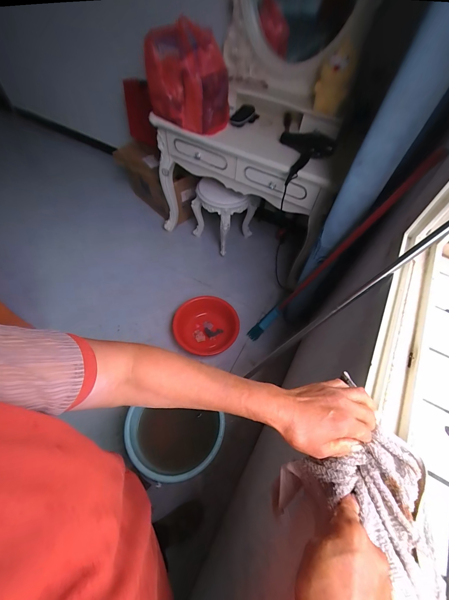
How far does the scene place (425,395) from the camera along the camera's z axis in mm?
407

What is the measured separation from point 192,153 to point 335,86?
679mm

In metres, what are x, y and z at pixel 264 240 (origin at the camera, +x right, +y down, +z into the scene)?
(0.278, -0.414, 1.795)

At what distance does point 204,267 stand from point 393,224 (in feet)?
3.66

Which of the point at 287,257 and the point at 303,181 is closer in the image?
the point at 303,181

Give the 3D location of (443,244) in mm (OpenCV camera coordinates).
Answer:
(462, -118, 543)

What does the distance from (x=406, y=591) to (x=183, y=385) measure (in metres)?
0.31

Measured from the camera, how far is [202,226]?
68.59 inches

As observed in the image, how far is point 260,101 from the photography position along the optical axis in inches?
45.43

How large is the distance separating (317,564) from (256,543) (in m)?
0.42

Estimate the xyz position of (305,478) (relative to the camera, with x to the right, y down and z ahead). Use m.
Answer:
(0.118, 0.261, 0.376)

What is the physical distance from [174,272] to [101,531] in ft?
4.96

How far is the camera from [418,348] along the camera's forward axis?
443mm

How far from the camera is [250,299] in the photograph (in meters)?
1.56

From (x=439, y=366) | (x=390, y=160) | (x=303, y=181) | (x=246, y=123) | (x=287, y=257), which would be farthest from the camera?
(x=287, y=257)

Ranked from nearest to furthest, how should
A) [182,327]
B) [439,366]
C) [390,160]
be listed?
[439,366] → [390,160] → [182,327]

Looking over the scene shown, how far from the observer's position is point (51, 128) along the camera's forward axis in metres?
2.01

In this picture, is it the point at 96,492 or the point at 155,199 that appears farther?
the point at 155,199

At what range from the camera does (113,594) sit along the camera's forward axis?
0.20m

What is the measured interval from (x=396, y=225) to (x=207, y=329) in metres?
0.99

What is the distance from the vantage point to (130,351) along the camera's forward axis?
325mm

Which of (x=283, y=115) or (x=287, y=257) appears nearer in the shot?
(x=283, y=115)

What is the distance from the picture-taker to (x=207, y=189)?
1.46 meters
